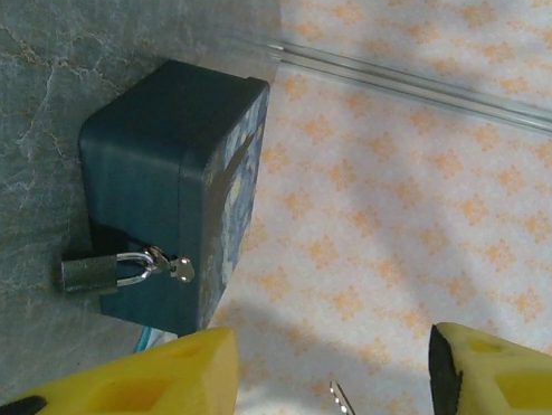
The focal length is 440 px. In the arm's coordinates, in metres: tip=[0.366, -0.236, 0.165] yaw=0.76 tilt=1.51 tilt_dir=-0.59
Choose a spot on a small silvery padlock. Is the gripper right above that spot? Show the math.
Small silvery padlock: at (91, 273)
Going straight down, the gripper lands: left of the image
Gap right in the image ≈ -0.087 m (as if seen from straight overhead; perspective puts the point's pixel right of the landing spot)
Gap up in the image ≈ -0.151 m
Image right, in the arm's axes = (cos(yaw), sin(yaw)) = (cos(0.76), sin(0.76)) = (0.725, 0.689)
Image up, in the arm's axes = (-sin(yaw), cos(yaw)) = (-0.689, 0.725)
Move = gap right × image right + gap up × image up = -0.087 × (0.725, 0.689) + (-0.151) × (-0.689, 0.725) = (0.041, -0.169) m
New position = tip + move = (0.366, -0.236) + (0.041, -0.169) = (0.407, -0.405) m
Length of the move = √(0.041² + (-0.169)²) = 0.174 m
Lined up (within 0.02 m)? 0.174 ≥ 0.02, so no
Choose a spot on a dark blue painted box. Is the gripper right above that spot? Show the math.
Dark blue painted box: at (165, 177)
Going straight down, the gripper lands: left of the image
Gap right in the image ≈ -0.019 m (as if seen from straight overhead; perspective puts the point's pixel right of the landing spot)
Gap up in the image ≈ -0.150 m
Image right, in the arm's axes = (cos(yaw), sin(yaw)) = (cos(0.76), sin(0.76)) = (0.725, 0.689)
Image up, in the arm's axes = (-sin(yaw), cos(yaw)) = (-0.689, 0.725)
Move = gap right × image right + gap up × image up = -0.019 × (0.725, 0.689) + (-0.150) × (-0.689, 0.725) = (0.090, -0.122) m
New position = tip + move = (0.366, -0.236) + (0.090, -0.122) = (0.456, -0.358) m
Length of the move = √(0.090² + (-0.122)²) = 0.152 m
Lined up (within 0.02 m)? 0.152 ≥ 0.02, so no
